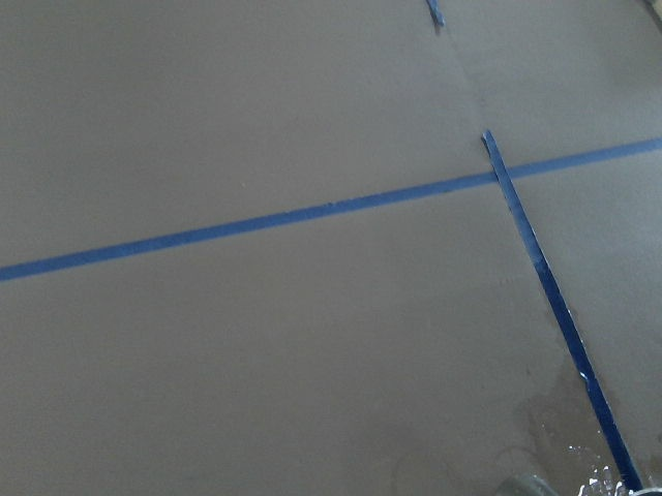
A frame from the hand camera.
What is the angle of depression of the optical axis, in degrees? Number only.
69
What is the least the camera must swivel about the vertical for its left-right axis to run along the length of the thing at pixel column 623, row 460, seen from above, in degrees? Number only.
75
